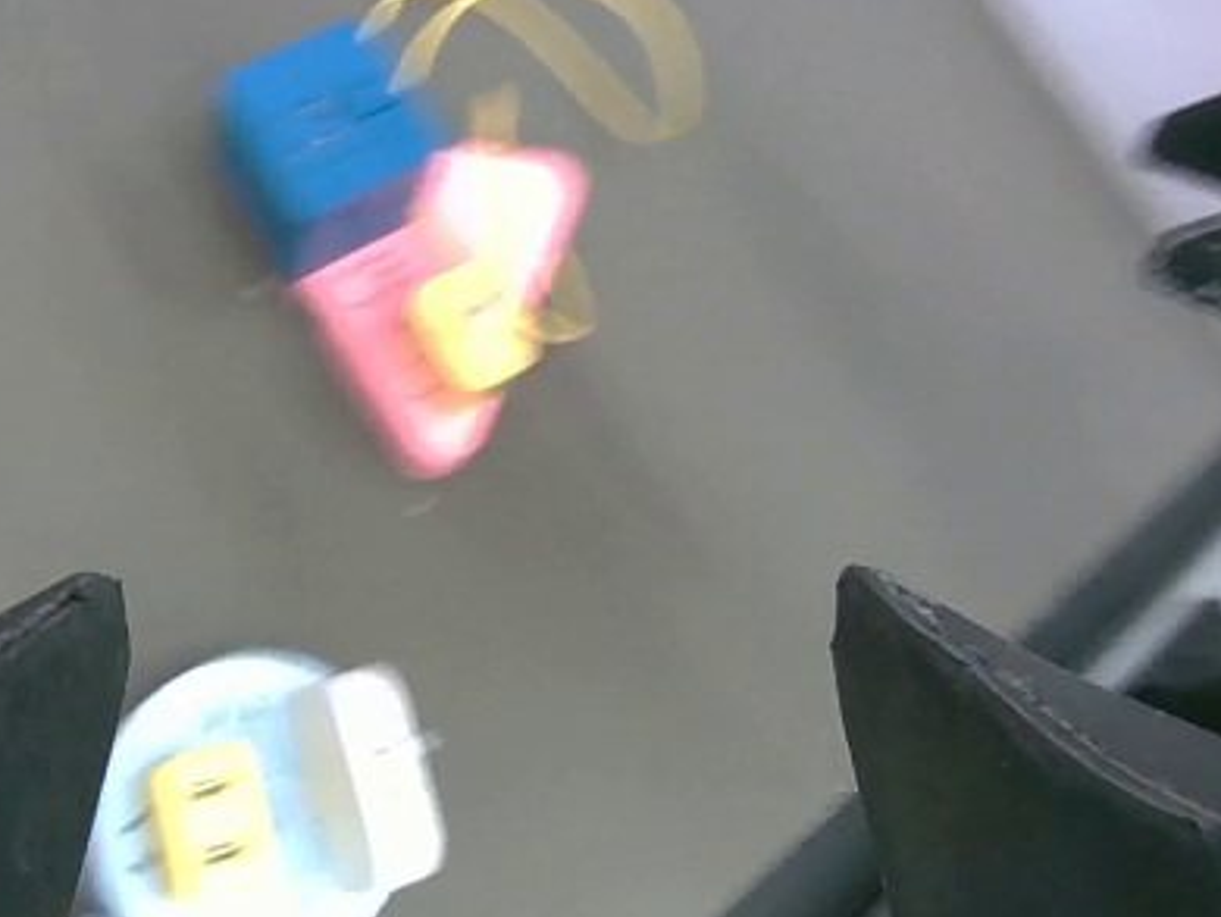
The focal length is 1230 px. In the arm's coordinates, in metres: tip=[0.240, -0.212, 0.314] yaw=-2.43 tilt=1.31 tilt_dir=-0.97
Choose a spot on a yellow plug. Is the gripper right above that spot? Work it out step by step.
Yellow plug: pixel (205, 799)
Going straight down, the gripper lands at: (181, 814)
Error right in the picture ≈ 0.007 m
Error up in the picture ≈ 0.005 m
Picture right, in the arm's axes = (cos(yaw), sin(yaw)) = (cos(-2.43), sin(-2.43)) = (-0.757, -0.653)
Picture up, in the arm's axes = (-sin(yaw), cos(yaw)) = (0.653, -0.757)
Move = error right · picture right + error up · picture up = 0.007 · (-0.757, -0.653) + 0.005 · (0.653, -0.757) = (-0.002, -0.008) m
Goal = tip + move = (0.240, -0.212) + (-0.002, -0.008) = (0.238, -0.220) m
Length of the move = √((-0.002)² + (-0.008)²) = 0.008 m
Lined up (within 0.02 m)? 0.008 < 0.02, so yes
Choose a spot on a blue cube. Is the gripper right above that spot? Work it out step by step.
Blue cube: pixel (330, 145)
Going straight down, the gripper lands at: (181, 814)
Error right in the picture ≈ 0.026 m
Error up in the picture ≈ 0.217 m
Picture right, in the arm's axes = (cos(yaw), sin(yaw)) = (cos(-2.43), sin(-2.43)) = (-0.757, -0.653)
Picture up, in the arm's axes = (-sin(yaw), cos(yaw)) = (0.653, -0.757)
Move = error right · picture right + error up · picture up = 0.026 · (-0.757, -0.653) + 0.217 · (0.653, -0.757) = (0.122, -0.181) m
Goal = tip + move = (0.240, -0.212) + (0.122, -0.181) = (0.362, -0.393) m
Length of the move = √(0.122² + (-0.181)²) = 0.218 m
Lined up (within 0.02 m)? 0.218 ≥ 0.02, so no
